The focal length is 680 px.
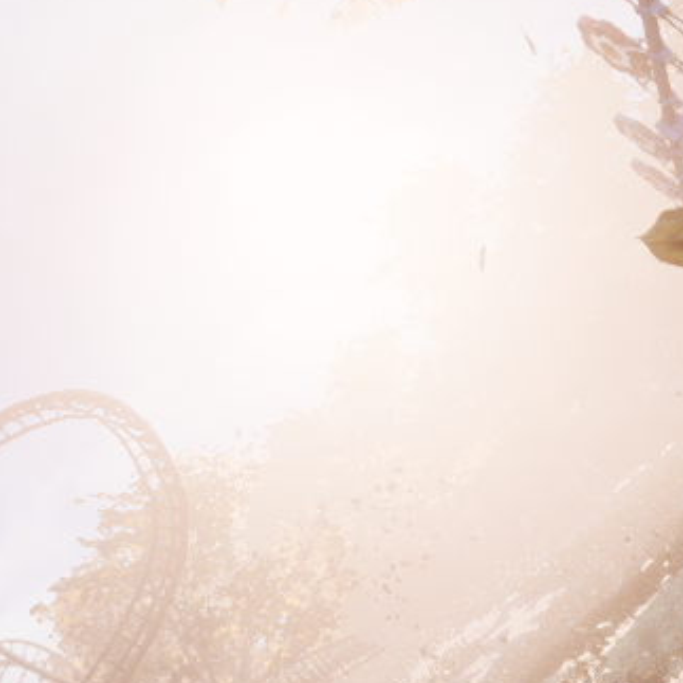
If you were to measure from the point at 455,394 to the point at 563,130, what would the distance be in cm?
2955

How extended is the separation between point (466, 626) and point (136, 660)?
41178 millimetres

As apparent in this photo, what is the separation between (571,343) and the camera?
6342 centimetres

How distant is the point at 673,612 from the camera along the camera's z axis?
1974cm

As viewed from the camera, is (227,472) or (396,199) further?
(396,199)

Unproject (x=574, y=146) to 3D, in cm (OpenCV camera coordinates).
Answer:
(2380, -2017, 6697)

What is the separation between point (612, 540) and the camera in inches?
2111

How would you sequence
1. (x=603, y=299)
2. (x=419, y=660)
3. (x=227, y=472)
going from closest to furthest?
(x=227, y=472)
(x=603, y=299)
(x=419, y=660)

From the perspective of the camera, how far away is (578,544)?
186ft

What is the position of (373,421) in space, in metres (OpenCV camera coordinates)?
(3.20, 7.48, 71.53)

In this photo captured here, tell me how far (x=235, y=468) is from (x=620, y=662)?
94.6 ft

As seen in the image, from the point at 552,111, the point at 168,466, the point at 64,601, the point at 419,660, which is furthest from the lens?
the point at 552,111

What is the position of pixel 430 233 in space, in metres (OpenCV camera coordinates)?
(10.23, -12.87, 77.06)

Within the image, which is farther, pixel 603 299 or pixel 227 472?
pixel 603 299

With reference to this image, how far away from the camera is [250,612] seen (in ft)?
119

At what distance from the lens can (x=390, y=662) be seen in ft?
238

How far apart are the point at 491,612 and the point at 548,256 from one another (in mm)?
30181

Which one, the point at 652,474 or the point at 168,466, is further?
the point at 652,474

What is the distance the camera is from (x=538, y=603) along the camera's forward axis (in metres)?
52.1

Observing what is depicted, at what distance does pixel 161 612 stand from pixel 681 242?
30.0m

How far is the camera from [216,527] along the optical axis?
38451 millimetres

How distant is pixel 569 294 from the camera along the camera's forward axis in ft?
208

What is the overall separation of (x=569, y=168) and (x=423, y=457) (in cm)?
3124
